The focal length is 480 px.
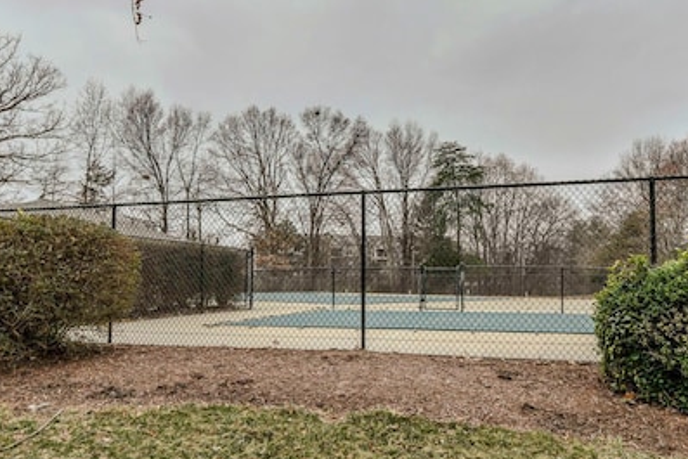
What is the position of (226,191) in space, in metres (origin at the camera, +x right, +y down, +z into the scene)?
(-6.95, -2.21, 28.62)

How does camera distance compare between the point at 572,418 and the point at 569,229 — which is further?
the point at 569,229

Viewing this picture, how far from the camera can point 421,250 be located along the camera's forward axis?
20.1 meters

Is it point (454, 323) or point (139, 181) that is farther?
point (139, 181)

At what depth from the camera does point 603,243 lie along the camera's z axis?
7.87 meters

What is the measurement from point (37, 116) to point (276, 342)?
69.8 ft

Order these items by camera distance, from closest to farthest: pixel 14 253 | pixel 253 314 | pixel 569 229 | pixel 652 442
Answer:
pixel 652 442, pixel 14 253, pixel 569 229, pixel 253 314

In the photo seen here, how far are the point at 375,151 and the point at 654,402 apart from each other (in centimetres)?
2791

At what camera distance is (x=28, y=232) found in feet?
16.1

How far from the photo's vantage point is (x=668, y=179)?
14.2 ft

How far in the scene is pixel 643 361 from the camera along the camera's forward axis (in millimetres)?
3347

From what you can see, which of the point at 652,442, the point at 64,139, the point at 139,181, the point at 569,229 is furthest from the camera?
the point at 139,181

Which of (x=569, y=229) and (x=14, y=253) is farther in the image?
(x=569, y=229)

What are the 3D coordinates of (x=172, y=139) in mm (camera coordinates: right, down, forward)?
(-9931, -5173, 28203)

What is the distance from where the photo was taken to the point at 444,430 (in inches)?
116

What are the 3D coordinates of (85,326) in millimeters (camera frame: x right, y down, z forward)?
(-2787, 1053, 5194)

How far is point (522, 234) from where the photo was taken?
42.0 feet

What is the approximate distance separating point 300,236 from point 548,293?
10.4 meters

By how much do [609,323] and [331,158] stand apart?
90.9 ft

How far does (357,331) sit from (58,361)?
4.86m

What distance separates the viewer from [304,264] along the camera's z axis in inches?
747

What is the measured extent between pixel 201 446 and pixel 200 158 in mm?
27491

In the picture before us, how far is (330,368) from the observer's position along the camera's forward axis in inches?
173
